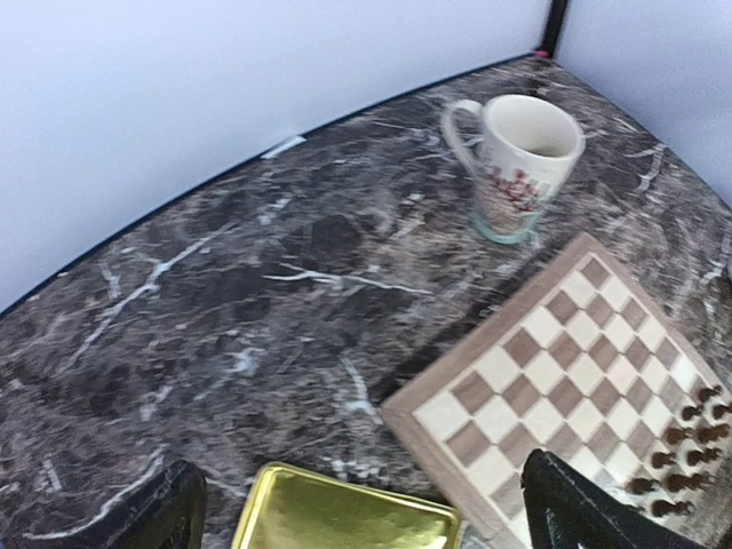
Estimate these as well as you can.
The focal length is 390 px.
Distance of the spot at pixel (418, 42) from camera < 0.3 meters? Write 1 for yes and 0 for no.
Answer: 0
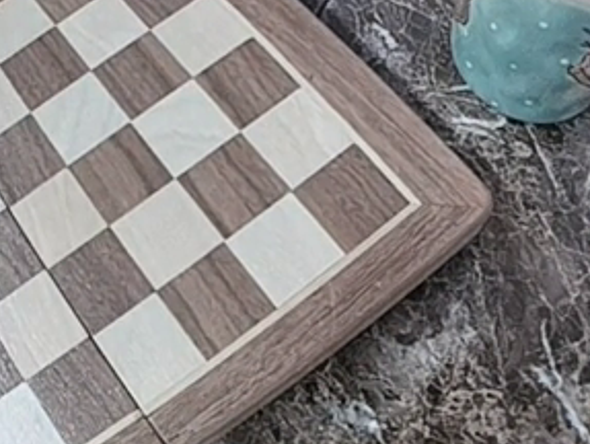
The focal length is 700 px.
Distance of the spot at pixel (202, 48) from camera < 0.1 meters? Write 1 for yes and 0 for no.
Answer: 0
